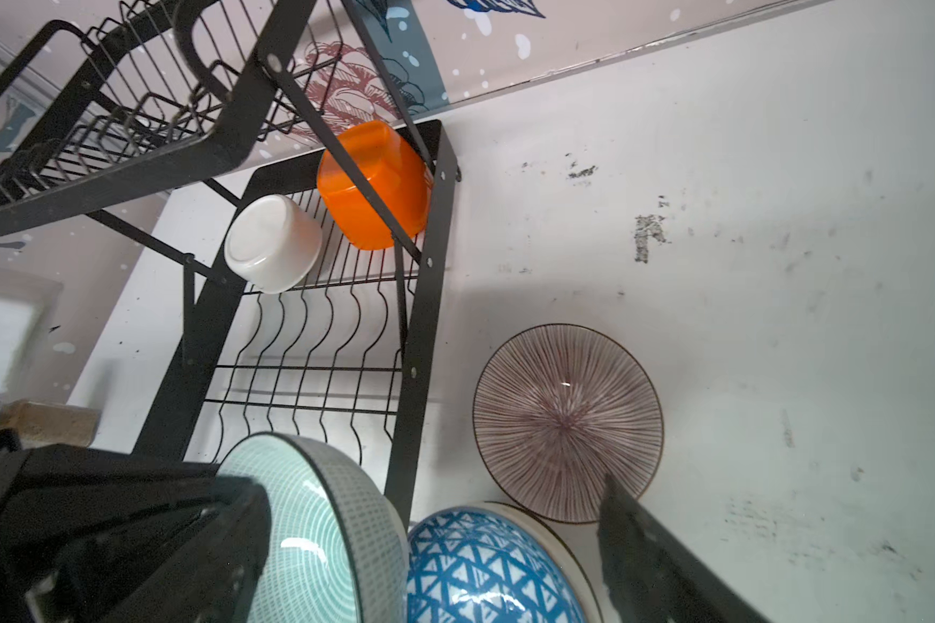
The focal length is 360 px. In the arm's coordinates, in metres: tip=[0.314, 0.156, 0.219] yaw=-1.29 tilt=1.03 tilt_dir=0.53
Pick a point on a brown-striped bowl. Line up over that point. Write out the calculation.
Brown-striped bowl: pixel (569, 420)
Where the gripper would land: (528, 509)
Offset right in the picture ≈ 0.030 m
Offset up in the picture ≈ 0.054 m
Picture right, in the arm's axes = (cos(yaw), sin(yaw)) = (cos(-1.29), sin(-1.29)) = (0.277, -0.961)
Picture up, in the arm's axes = (-sin(yaw), cos(yaw)) = (0.961, 0.277)
Move = offset right * picture right + offset up * picture up = 0.030 * (0.277, -0.961) + 0.054 * (0.961, 0.277) = (0.060, -0.014) m
New position = tip + move = (0.314, 0.156) + (0.060, -0.014) = (0.374, 0.142) m
Length of the move = sqrt(0.060^2 + (-0.014)^2) = 0.062 m
Lined up to begin with (within 0.02 m)? 0.062 >= 0.02, so no
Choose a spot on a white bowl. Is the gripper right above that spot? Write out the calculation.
White bowl: pixel (270, 245)
Where the gripper would land: (528, 509)
Offset right in the picture ≈ -0.242 m
Offset up in the picture ≈ 0.240 m
Picture right, in the arm's axes = (cos(yaw), sin(yaw)) = (cos(-1.29), sin(-1.29)) = (0.277, -0.961)
Picture up, in the arm's axes = (-sin(yaw), cos(yaw)) = (0.961, 0.277)
Move = offset right * picture right + offset up * picture up = -0.242 * (0.277, -0.961) + 0.240 * (0.961, 0.277) = (0.164, 0.299) m
New position = tip + move = (0.314, 0.156) + (0.164, 0.299) = (0.478, 0.455) m
Length of the move = sqrt(0.164^2 + 0.299^2) = 0.341 m
Lined up (within 0.02 m)? 0.341 >= 0.02, so no
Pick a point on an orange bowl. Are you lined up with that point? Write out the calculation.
Orange bowl: pixel (395, 174)
Where the gripper would land: (528, 509)
Offset right in the picture ≈ -0.084 m
Offset up in the picture ≈ 0.262 m
Picture right, in the arm's axes = (cos(yaw), sin(yaw)) = (cos(-1.29), sin(-1.29)) = (0.277, -0.961)
Picture up, in the arm's axes = (-sin(yaw), cos(yaw)) = (0.961, 0.277)
Move = offset right * picture right + offset up * picture up = -0.084 * (0.277, -0.961) + 0.262 * (0.961, 0.277) = (0.229, 0.153) m
New position = tip + move = (0.314, 0.156) + (0.229, 0.153) = (0.543, 0.309) m
Length of the move = sqrt(0.229^2 + 0.153^2) = 0.275 m
Lined up (within 0.02 m)? 0.275 >= 0.02, so no
